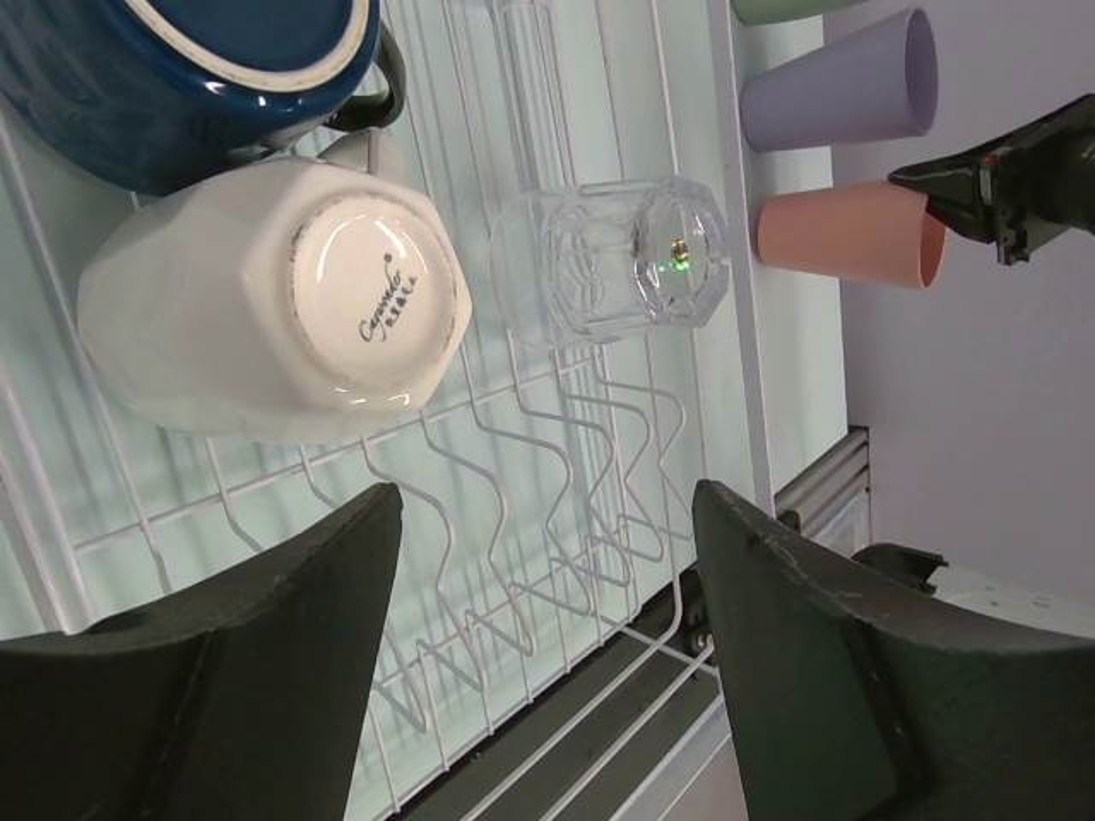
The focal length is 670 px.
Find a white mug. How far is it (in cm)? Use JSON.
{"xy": [283, 300], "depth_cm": 14.5}
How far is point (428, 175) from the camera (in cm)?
32.7
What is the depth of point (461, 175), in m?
0.342
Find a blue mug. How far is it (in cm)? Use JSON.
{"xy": [161, 94], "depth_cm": 16.0}
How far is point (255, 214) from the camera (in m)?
0.147
